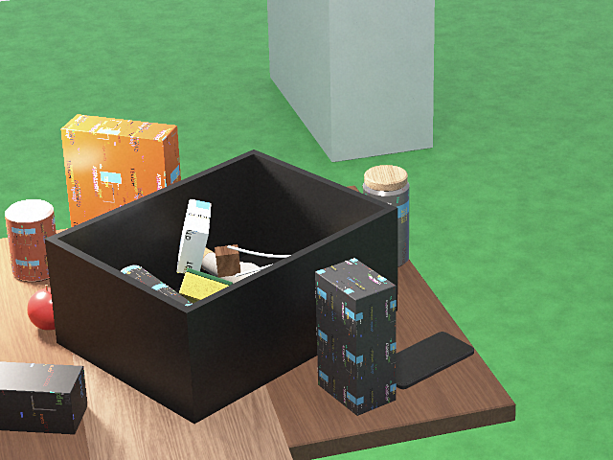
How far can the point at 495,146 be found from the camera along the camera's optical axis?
5.080m

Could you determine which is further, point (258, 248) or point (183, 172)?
point (183, 172)

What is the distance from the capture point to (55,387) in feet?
6.701

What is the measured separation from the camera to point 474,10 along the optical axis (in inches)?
245.18

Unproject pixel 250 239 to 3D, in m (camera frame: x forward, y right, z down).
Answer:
(2.475, -0.088, 0.014)

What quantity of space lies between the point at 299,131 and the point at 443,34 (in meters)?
1.032

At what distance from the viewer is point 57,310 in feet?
7.312

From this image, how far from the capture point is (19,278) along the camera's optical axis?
242.7 cm

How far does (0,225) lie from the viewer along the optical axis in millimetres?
4668

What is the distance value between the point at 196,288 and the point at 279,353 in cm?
14.4

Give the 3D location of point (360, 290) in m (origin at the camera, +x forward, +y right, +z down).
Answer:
(2.020, 0.070, 0.078)

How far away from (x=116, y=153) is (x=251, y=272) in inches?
13.72

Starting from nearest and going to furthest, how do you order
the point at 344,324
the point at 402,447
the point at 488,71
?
the point at 344,324 < the point at 402,447 < the point at 488,71

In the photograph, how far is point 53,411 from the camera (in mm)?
2046

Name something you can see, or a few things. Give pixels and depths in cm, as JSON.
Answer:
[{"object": "phone", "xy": [429, 358], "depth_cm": 218.8}]

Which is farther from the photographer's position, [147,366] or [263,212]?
[263,212]

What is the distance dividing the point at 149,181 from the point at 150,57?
3.496 m

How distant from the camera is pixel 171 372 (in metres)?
2.070
